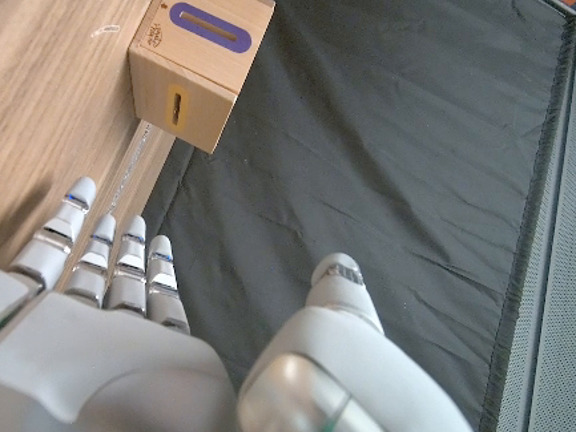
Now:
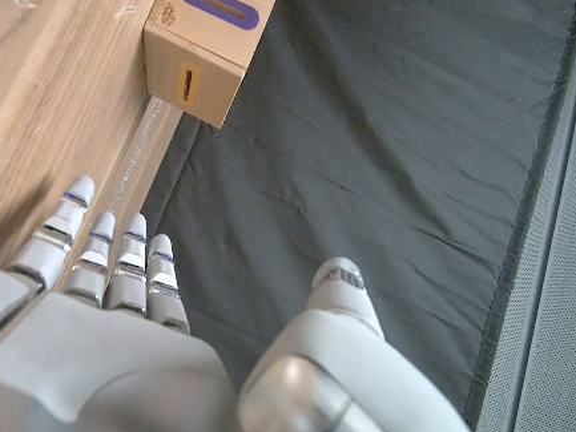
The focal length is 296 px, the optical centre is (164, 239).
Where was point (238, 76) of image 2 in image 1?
[230, 101]
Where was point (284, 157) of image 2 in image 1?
[279, 181]
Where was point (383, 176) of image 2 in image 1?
[381, 200]
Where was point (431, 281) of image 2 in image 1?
[434, 309]
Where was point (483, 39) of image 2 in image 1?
[474, 67]
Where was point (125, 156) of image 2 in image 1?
[112, 181]
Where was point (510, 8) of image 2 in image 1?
[498, 38]
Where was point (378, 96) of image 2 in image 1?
[373, 121]
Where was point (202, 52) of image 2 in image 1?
[191, 75]
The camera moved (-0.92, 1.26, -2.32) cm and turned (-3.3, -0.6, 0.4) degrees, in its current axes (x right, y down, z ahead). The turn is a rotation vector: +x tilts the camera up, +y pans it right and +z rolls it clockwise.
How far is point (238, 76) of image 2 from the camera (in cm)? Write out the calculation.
In image 1: (230, 101)
Lens distortion: small, but non-square pixels can throw off triangulation
Depth ≈ 23.8 cm
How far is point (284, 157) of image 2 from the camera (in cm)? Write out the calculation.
In image 1: (279, 181)
Lens distortion: small, but non-square pixels can throw off triangulation
Depth ≈ 69.9 cm
